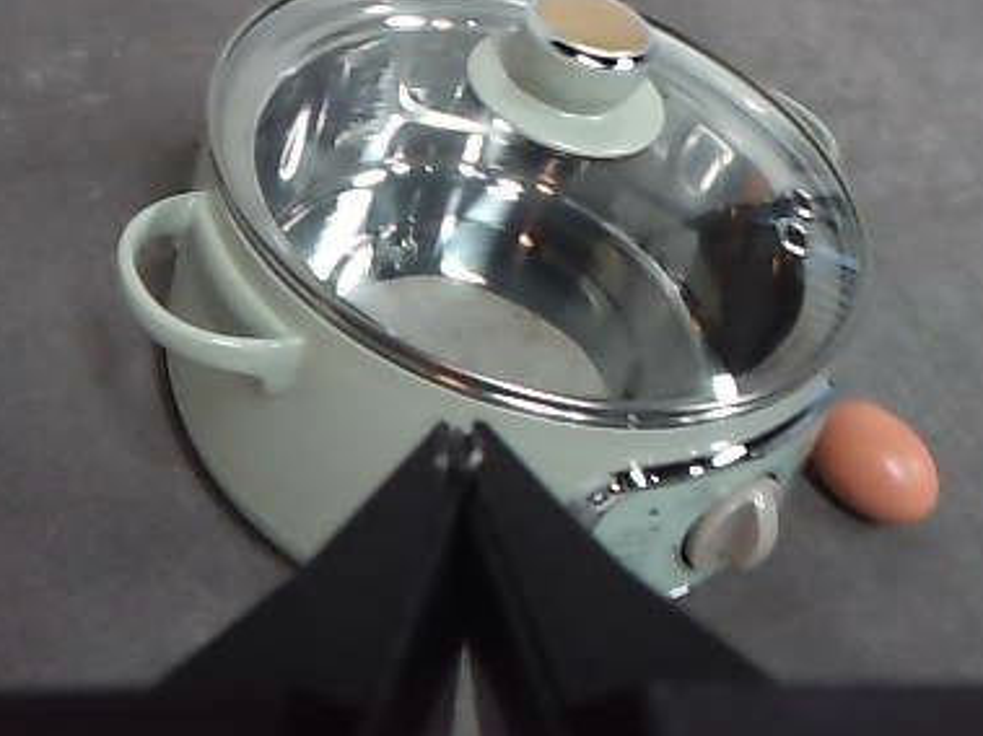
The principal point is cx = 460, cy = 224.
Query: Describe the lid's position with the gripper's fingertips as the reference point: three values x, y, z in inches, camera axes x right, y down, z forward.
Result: 1.2, -1.7, 15.8
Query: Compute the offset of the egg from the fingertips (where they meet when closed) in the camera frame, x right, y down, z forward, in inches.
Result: 6.9, 2.8, 14.5
